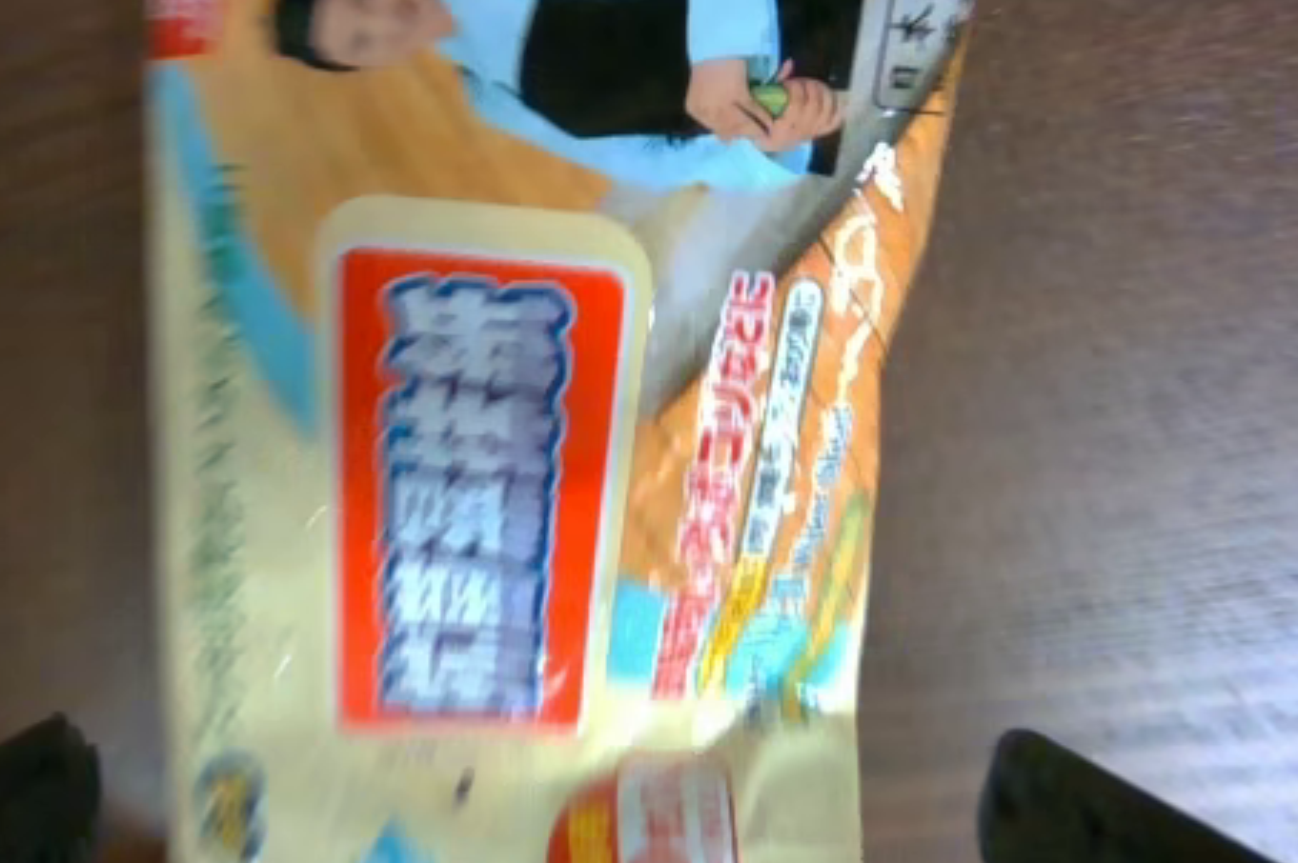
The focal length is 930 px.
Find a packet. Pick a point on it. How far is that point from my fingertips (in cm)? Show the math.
Where the fingertips would meet: pixel (532, 775), depth ≈ 9.5 cm
Packet: pixel (521, 332), depth ≈ 14.5 cm
Forward = object depth − fingertip depth = 14.5 − 9.5 = 5.0 cm
Right of the fingertips ≈ -0.2 cm
Down from the fingertips ≈ -5.1 cm
Distance = √(forward² + right² + down²) = √(5.0² + (-0.2)² + (-5.1)²) = 7.1 cm
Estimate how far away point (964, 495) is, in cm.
17.0
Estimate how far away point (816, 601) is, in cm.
15.9
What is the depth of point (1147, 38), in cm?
14.9
